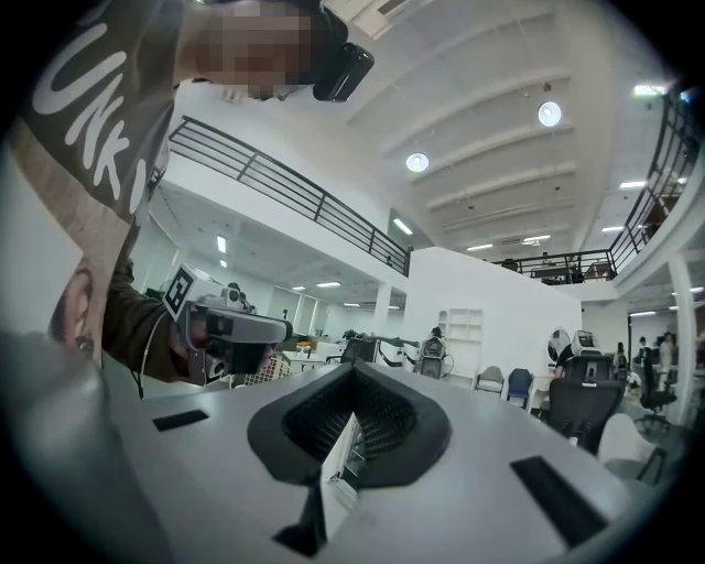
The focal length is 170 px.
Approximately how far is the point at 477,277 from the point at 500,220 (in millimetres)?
3045

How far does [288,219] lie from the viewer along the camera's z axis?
7.820ft

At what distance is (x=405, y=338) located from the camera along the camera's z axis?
363.6cm

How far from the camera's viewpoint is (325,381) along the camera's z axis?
0.079 m

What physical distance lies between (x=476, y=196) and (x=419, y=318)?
12.781 ft

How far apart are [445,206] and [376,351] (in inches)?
184.68

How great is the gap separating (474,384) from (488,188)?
4665 mm

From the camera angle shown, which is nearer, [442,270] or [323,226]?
[323,226]

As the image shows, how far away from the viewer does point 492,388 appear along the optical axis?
2.051 m

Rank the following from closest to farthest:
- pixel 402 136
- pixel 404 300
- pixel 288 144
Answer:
pixel 288 144
pixel 402 136
pixel 404 300

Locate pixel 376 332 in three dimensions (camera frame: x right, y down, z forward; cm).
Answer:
(53.1, 113.9, 358.5)

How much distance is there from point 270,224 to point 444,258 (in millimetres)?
3681

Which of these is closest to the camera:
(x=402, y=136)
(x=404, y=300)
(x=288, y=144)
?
(x=288, y=144)

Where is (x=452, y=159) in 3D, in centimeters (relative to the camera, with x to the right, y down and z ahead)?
(236.3, -289.2, 304.8)

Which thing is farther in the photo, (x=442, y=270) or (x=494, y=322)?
(x=442, y=270)

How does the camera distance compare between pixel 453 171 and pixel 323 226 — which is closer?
pixel 323 226

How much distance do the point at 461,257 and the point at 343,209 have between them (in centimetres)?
280.7

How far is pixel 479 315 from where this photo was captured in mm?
2736

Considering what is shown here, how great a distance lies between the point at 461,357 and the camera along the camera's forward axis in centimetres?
272.5

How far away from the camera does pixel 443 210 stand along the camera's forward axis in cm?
472.6

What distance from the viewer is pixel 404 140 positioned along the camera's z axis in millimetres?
3098

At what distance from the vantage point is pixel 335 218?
3069 millimetres

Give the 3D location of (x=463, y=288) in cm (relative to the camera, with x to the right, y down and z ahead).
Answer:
(233.8, 14.6, 311.8)
